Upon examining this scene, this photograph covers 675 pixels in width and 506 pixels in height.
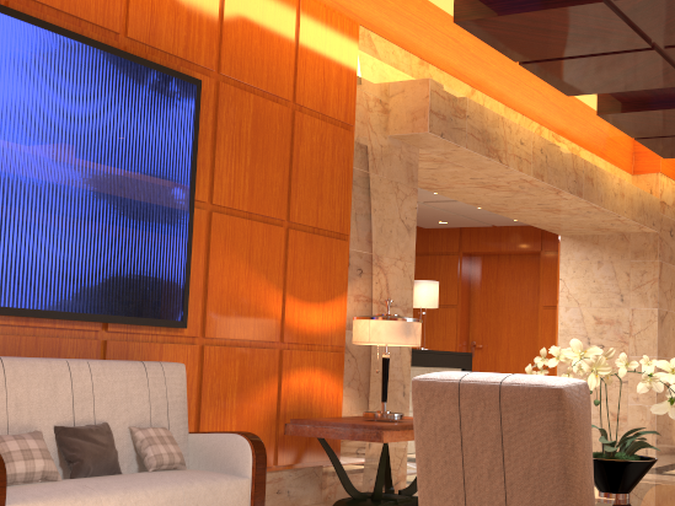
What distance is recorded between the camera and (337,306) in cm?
771

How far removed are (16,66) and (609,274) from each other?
983 cm

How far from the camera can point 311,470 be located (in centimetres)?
749

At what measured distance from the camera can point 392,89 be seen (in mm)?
8455

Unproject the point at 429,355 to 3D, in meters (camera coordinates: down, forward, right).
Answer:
(1.15, 12.19, 1.04)

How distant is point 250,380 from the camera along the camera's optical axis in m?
6.85

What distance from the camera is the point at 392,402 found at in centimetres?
844

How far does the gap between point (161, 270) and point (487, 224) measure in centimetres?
935

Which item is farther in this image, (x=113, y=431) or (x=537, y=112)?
(x=537, y=112)

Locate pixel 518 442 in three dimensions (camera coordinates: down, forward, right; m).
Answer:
(0.47, 2.67, 0.45)

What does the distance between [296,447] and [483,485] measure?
15.1 feet

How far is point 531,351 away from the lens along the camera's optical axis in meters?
15.9

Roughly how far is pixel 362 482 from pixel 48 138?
12.5ft

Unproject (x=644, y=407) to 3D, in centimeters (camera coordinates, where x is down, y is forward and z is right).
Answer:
(190, 1325, 378)

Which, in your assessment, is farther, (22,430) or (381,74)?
(381,74)

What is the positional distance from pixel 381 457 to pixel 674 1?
3.36 meters

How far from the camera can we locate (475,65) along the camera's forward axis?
384 inches

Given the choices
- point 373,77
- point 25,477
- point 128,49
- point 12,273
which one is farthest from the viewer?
point 373,77

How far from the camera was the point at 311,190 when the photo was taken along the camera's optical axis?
7.46 m

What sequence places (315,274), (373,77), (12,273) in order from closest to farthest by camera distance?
(12,273) < (315,274) < (373,77)

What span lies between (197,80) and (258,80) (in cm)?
68

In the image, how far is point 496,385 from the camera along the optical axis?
273cm

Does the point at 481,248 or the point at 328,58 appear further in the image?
the point at 481,248
